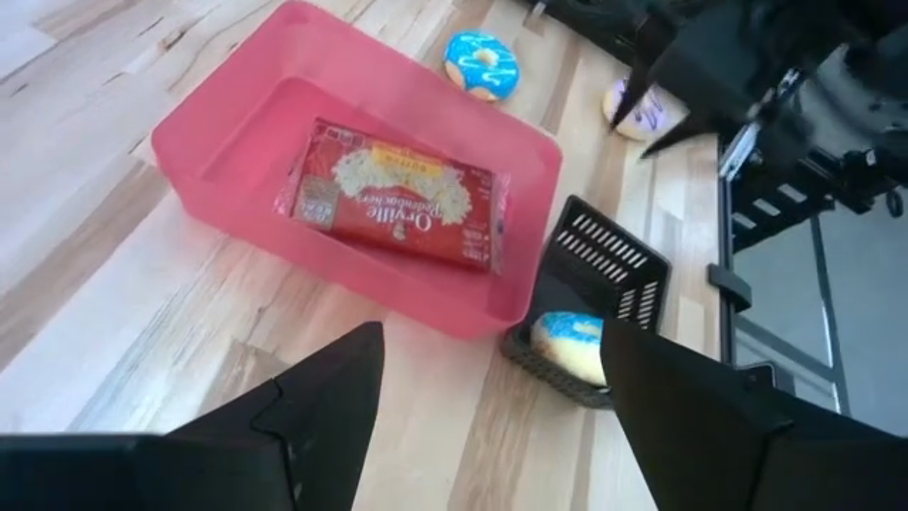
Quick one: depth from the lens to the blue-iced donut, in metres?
0.324 m.

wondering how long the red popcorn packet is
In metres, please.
0.169 m.

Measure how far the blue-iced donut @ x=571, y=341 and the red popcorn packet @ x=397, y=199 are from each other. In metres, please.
0.172 m.

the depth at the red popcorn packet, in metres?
0.370 m.

